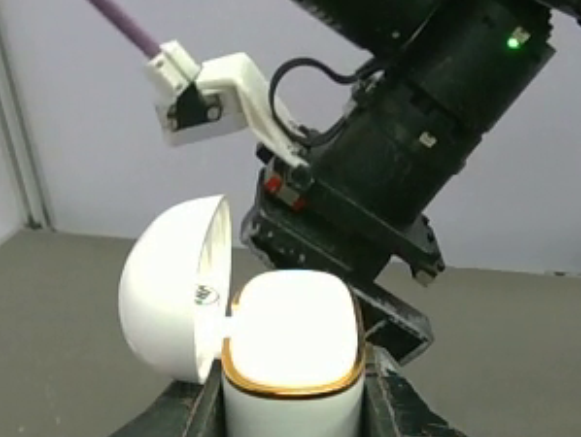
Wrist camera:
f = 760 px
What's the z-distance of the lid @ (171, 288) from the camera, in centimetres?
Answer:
about 11.3 cm
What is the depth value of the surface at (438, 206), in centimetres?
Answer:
about 82.3 cm
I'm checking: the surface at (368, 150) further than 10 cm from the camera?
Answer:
yes
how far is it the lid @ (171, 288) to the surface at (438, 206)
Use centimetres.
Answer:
about 73.3 cm
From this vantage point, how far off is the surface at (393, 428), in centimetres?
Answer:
about 10.1 cm
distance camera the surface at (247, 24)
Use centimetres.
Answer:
about 80.0 cm
